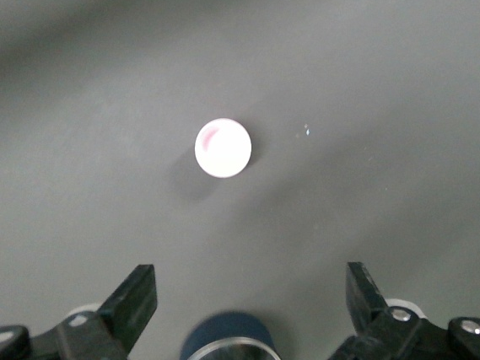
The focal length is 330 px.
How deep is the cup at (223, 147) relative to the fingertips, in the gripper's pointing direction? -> Estimated 31.6 centimetres.
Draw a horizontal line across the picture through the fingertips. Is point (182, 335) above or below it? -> Point (182, 335) appears below the fingertips in the picture.
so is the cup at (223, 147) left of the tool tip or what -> yes
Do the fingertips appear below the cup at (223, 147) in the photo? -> Yes.
